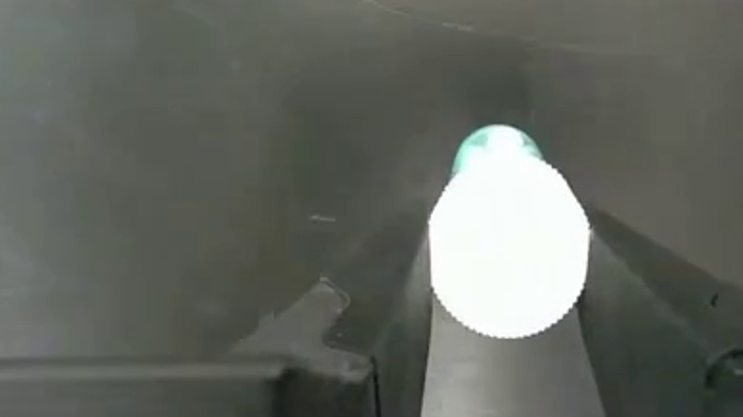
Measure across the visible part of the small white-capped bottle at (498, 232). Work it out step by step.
True size: about 2.3 cm
Opposite edges: (429, 232), (588, 232)
Size in pixels = 588 - 429 = 159 px
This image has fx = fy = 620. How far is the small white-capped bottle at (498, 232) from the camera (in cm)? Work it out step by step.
Distance = focal length * true size / size in pixels = 620 * 2.3 / 159 = 9.0 cm
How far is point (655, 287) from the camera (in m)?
0.07
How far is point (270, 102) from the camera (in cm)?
17.3
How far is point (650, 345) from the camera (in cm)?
7.1
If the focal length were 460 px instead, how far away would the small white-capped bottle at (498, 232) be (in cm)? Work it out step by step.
Distance = focal length * true size / size in pixels = 460 * 2.3 / 159 = 6.7 cm
